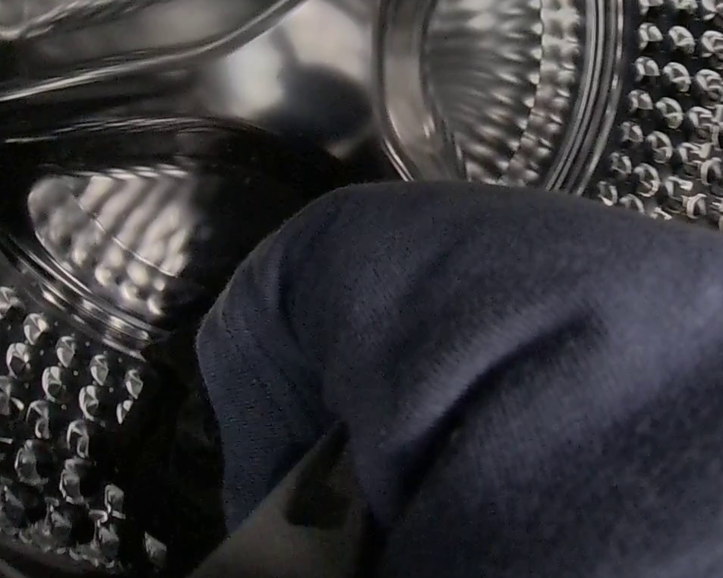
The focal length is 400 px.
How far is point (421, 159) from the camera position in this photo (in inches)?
9.10

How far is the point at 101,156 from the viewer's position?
0.216 metres

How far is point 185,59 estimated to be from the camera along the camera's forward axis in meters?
0.180

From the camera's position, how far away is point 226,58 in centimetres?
18.0

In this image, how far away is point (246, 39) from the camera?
0.174 meters

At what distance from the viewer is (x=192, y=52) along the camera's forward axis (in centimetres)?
17.8

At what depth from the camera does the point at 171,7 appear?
16.4 centimetres

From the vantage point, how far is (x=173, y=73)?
18.5cm

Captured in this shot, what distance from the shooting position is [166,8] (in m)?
0.164
